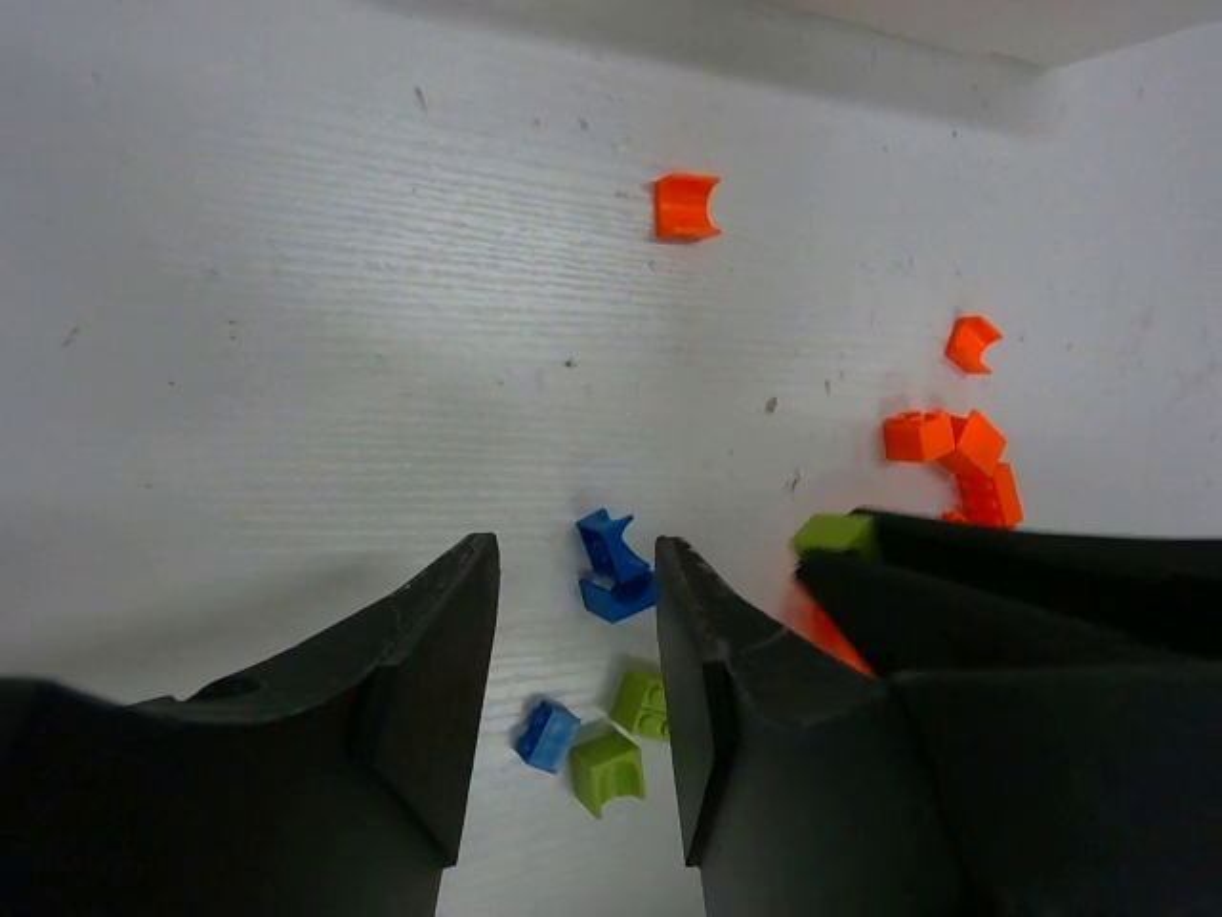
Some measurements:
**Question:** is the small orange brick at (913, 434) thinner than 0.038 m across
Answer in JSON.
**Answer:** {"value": true}

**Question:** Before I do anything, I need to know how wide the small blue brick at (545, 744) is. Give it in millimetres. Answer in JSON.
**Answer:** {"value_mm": 13}

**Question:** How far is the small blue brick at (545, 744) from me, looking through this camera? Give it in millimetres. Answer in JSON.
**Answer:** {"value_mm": 199}

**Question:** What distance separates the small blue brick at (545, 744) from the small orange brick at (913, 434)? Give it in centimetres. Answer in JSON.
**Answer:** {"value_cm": 15.5}

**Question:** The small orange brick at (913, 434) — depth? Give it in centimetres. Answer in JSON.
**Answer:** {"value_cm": 25.0}

